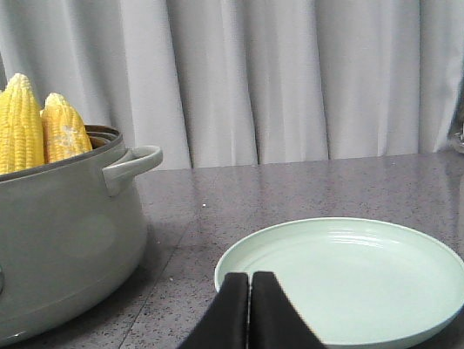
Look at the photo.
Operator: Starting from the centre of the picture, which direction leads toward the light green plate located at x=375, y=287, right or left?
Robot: right
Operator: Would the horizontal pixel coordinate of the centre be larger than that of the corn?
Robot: yes
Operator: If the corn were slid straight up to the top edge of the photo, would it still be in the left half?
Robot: yes
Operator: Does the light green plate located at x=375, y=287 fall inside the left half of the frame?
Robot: no
